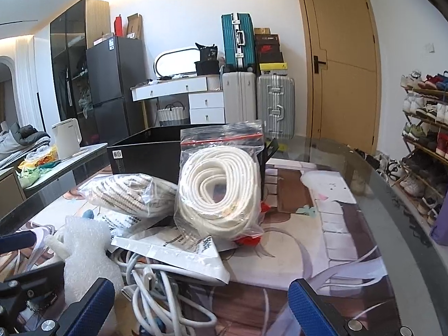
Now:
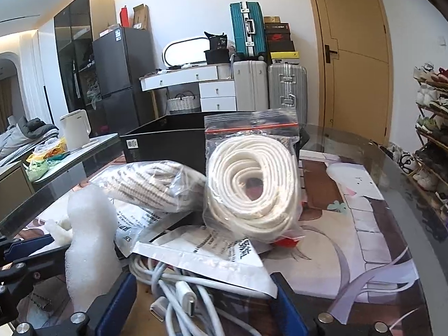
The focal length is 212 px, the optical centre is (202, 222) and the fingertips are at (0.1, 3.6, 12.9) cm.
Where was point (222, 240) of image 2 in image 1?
[191, 239]
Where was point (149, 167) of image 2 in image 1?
[126, 179]
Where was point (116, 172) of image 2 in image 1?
[99, 183]
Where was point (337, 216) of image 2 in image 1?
[305, 219]
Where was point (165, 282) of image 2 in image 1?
[137, 271]
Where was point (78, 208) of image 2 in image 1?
[70, 218]
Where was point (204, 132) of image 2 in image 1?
[180, 144]
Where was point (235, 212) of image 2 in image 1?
[200, 213]
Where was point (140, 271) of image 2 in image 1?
[119, 264]
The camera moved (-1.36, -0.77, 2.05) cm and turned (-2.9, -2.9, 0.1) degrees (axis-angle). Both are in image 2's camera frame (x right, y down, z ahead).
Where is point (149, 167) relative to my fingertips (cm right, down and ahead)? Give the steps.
Same point in image 1: (126, 179)
Lens distortion: too large to triangulate
Depth ~ 12.3 cm
Right of the camera ~ -3.2 cm
Down from the camera ~ -3.3 cm
Offset = (right, down, depth) - fingertips = (-3.2, -3.3, 12.3) - (0.1, 3.6, 12.9) = (-3.3, -6.9, -0.6) cm
If I closed now, would that point be between the fingertips? no
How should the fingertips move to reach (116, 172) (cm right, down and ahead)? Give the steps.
Same point in image 1: (99, 183)
Lens distortion: too large to triangulate
Depth ~ 12.7 cm
Right of the camera ~ -5.6 cm
Down from the camera ~ -3.2 cm
Offset = (right, down, depth) - fingertips = (-5.6, -3.2, 12.7) - (0.1, 3.6, 12.9) = (-5.7, -6.8, -0.2) cm
If I closed now, would that point be between the fingertips? no
